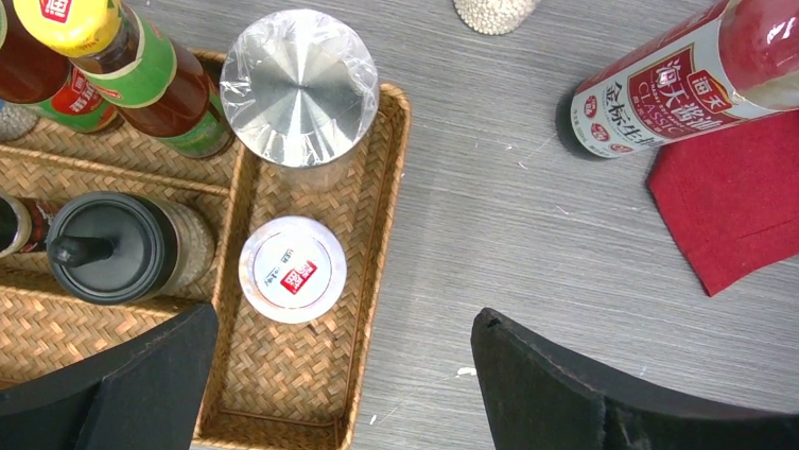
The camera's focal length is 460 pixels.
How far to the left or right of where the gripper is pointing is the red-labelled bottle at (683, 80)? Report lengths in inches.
Best guess: 6.8 in right.
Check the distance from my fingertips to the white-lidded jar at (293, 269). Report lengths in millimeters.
Approximately 115 mm.
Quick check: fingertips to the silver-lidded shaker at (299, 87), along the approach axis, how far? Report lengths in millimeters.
The silver-lidded shaker at (299, 87): 101 mm.
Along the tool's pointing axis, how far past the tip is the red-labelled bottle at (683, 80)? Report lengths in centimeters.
Estimated 13.6 cm.
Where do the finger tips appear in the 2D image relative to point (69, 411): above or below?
The finger tips appear above point (69, 411) in the 2D image.
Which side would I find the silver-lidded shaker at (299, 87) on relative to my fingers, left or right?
Hmm, left.
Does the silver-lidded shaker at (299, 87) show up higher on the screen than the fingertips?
Yes.
